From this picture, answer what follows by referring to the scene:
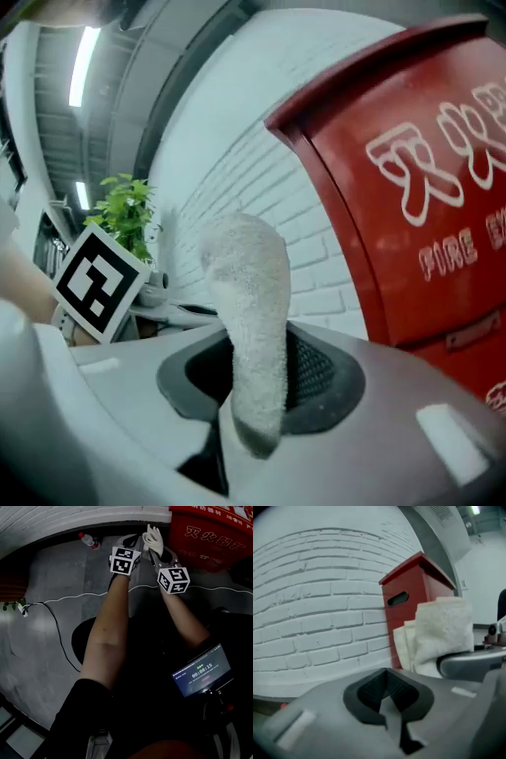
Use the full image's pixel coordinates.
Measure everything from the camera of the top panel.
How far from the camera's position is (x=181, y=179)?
0.960 m

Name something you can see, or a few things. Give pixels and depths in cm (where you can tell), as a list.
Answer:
- cloth [246, 306]: 7.7 cm
- box [445, 198]

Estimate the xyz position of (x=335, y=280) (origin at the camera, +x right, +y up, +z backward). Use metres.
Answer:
(0.182, -0.064, -0.301)

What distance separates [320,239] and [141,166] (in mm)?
3293

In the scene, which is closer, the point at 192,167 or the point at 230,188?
the point at 230,188

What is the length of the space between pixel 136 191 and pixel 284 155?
1.193 meters

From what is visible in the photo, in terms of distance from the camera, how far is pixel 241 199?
1.674 feet

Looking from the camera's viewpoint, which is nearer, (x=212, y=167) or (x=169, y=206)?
(x=212, y=167)

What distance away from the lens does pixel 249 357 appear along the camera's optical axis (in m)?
0.066

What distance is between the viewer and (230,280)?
0.084 m

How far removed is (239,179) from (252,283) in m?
0.527

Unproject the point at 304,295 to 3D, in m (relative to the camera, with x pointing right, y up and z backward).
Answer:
(0.129, -0.109, -0.355)

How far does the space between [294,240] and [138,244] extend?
1160 millimetres

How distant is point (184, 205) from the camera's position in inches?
35.29

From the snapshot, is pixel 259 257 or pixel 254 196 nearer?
pixel 259 257

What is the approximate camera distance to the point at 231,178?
550 mm

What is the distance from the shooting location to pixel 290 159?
367 millimetres

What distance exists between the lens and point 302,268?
0.361m
